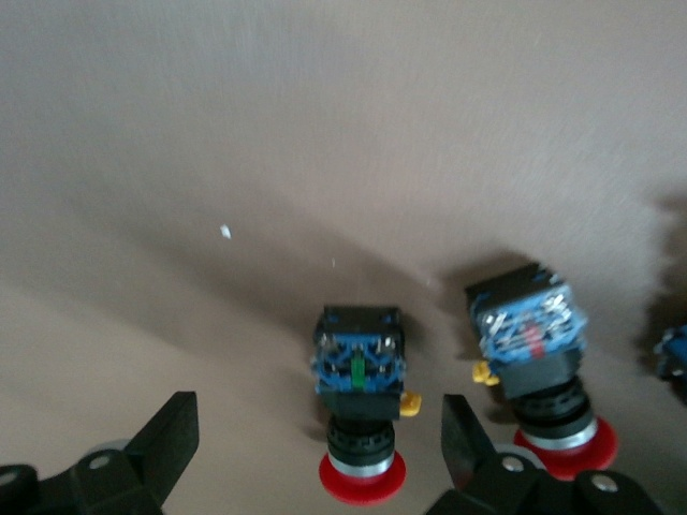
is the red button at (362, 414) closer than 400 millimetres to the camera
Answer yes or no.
yes
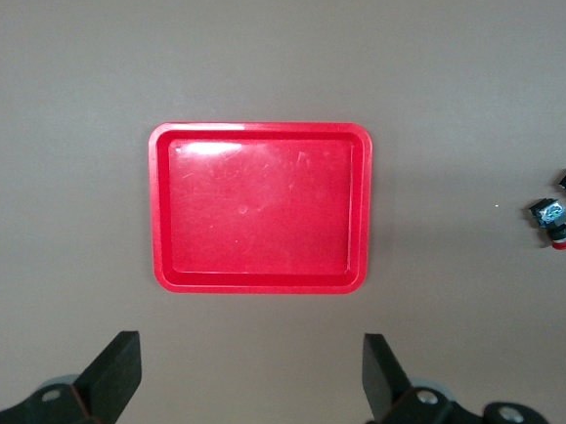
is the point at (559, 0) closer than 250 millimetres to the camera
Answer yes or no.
no
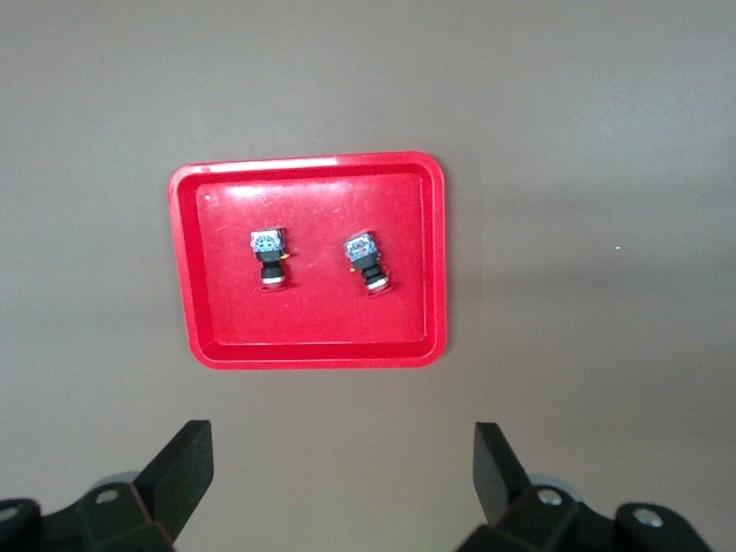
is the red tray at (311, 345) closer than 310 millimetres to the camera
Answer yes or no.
no
